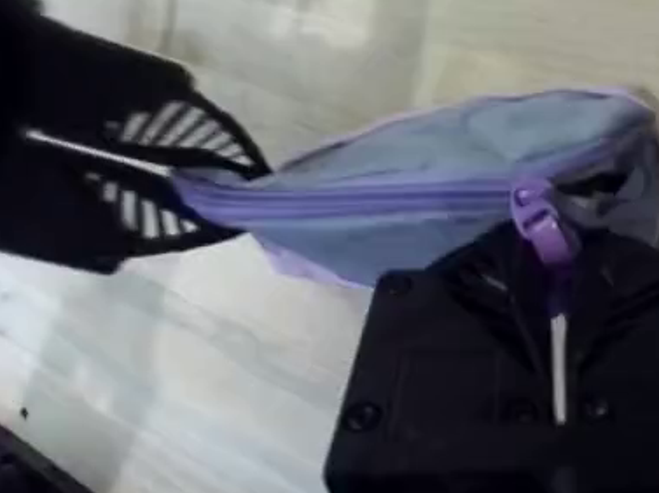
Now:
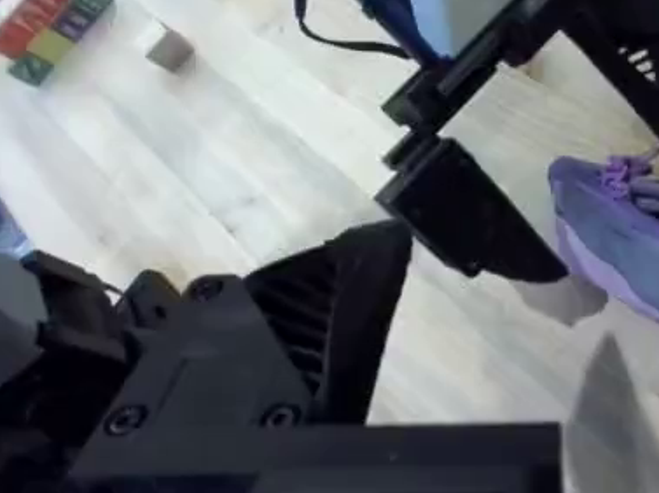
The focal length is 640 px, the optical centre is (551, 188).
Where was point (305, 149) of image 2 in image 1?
hidden
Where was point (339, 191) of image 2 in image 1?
hidden
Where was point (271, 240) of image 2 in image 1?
[40, 331]
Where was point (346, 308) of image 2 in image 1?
on the gripper
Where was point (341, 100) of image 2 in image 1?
hidden
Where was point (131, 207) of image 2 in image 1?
out of view
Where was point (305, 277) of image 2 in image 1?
on the gripper
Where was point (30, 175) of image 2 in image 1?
out of view
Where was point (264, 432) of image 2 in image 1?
on the gripper
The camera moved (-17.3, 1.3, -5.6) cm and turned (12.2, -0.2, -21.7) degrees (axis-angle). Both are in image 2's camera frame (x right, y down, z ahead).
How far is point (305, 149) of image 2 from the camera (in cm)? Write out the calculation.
In image 1: hidden, so can't triangulate
Depth by eye ≈ 50.8 cm
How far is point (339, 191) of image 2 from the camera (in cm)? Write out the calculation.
In image 1: hidden, so can't triangulate
Depth by eye ≈ 48.2 cm
